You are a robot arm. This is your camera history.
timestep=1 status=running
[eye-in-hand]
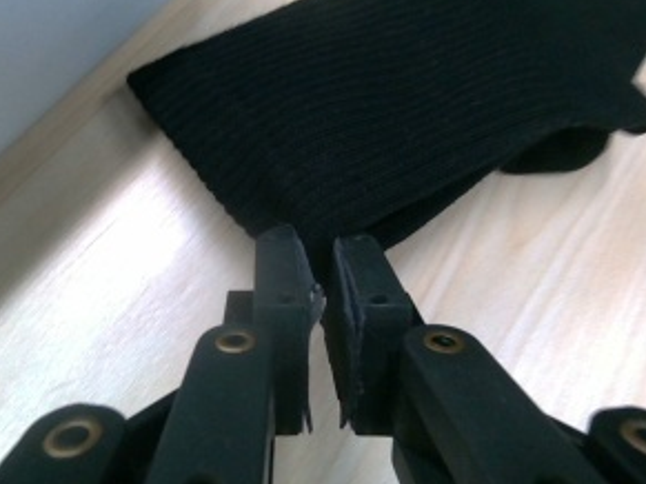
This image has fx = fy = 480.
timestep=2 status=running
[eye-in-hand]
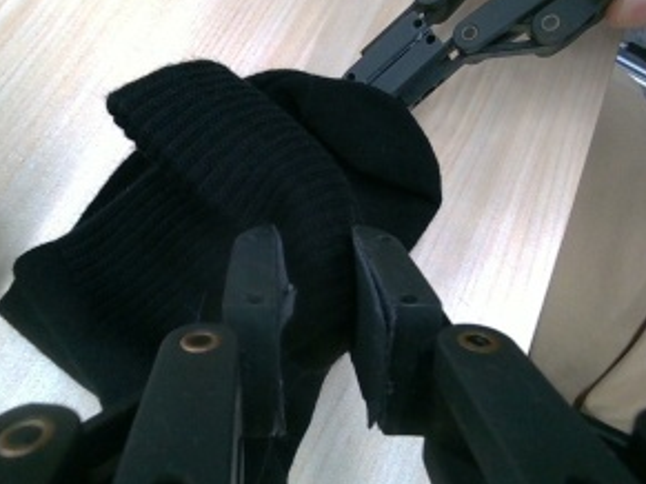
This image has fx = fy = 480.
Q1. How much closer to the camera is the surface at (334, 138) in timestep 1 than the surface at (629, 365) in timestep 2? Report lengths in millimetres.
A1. 195 millimeters

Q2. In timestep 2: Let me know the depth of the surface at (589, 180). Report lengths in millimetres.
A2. 313 millimeters

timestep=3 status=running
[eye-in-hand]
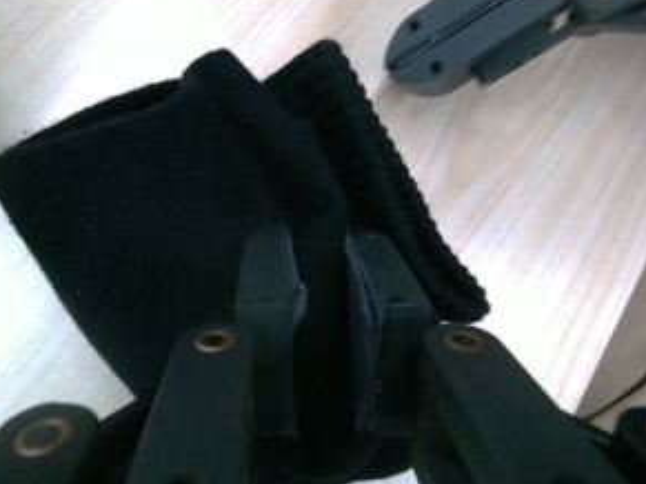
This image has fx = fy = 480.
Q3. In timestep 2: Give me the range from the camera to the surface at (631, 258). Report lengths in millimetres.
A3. 314 millimeters

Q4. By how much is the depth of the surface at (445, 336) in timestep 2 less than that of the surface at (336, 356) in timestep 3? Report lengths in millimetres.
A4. 22 millimeters

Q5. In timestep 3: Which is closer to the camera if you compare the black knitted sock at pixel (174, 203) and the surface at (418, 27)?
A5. the black knitted sock at pixel (174, 203)

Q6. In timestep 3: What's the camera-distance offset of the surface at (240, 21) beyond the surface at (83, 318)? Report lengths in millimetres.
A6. 48 millimeters

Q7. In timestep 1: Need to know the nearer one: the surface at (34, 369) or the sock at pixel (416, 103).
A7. the surface at (34, 369)

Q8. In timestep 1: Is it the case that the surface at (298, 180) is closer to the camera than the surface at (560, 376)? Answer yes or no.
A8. yes

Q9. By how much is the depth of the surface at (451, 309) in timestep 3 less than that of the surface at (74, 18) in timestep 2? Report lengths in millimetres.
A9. 62 millimeters

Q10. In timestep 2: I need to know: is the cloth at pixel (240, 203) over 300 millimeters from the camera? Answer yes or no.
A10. no

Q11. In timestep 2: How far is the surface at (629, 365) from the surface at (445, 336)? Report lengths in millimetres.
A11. 298 millimeters

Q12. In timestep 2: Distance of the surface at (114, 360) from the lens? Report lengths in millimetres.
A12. 112 millimeters

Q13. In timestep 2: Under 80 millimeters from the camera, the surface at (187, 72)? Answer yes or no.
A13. no

